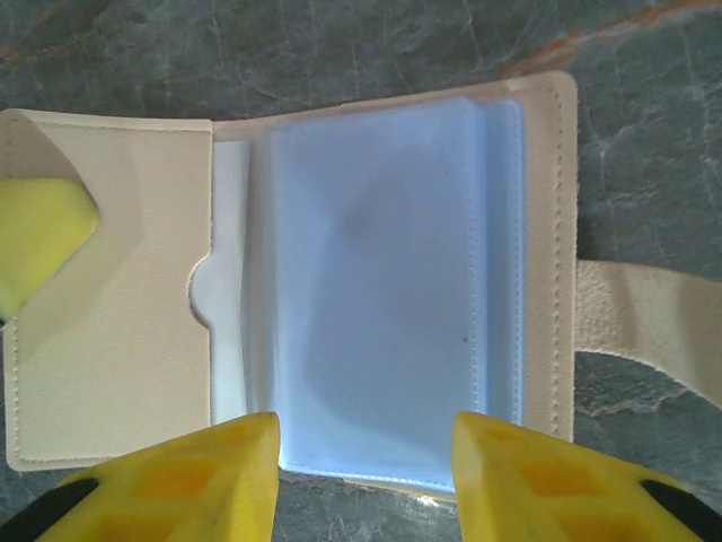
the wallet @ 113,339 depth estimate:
5 inches
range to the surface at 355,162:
4 inches
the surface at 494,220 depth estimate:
4 inches
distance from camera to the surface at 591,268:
4 inches
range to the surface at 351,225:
4 inches
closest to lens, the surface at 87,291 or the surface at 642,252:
the surface at 642,252
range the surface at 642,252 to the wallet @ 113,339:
6 inches
